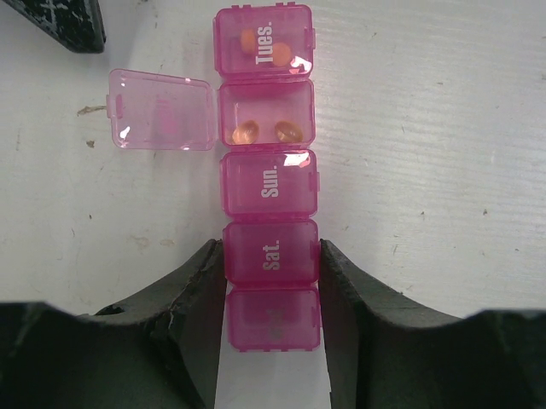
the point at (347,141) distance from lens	6.1 inches.
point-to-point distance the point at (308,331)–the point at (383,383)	3.1 inches.
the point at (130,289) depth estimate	6.5 inches.
